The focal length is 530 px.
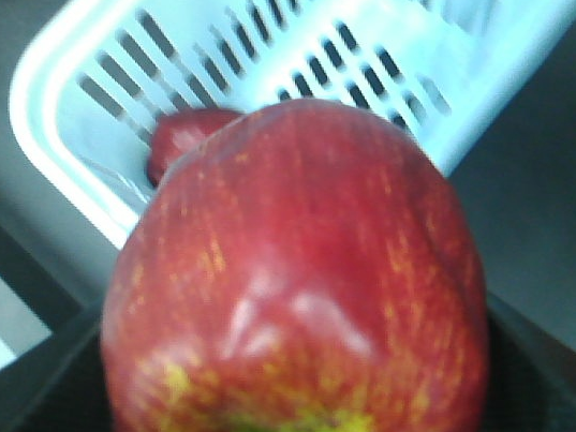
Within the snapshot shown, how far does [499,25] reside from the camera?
0.34 meters

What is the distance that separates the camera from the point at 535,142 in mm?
380

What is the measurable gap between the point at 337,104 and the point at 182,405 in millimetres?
63

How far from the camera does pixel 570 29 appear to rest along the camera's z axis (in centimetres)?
40.2

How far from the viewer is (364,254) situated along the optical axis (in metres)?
0.08

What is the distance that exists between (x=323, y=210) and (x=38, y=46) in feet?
0.79

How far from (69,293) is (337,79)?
0.26 metres

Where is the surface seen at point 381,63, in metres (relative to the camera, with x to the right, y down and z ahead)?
(0.074, -0.120, 0.412)

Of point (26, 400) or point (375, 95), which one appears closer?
point (26, 400)

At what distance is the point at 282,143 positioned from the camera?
9.6cm

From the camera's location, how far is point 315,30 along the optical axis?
417mm

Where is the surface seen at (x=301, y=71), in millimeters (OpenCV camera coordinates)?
(12, -115, 420)

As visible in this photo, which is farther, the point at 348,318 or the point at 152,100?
the point at 152,100

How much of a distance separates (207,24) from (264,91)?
0.307 ft

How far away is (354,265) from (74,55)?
0.25m

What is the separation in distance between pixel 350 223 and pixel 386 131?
2.7 centimetres

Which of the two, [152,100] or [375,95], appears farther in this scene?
[375,95]

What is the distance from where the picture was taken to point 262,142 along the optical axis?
0.10 meters

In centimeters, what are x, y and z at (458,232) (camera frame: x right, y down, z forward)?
(3.2, 0.3, 9.9)

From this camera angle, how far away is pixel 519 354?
0.298 feet

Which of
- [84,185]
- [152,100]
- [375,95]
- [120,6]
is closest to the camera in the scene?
[84,185]

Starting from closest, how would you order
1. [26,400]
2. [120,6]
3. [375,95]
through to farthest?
[26,400]
[120,6]
[375,95]

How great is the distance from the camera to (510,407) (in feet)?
0.31
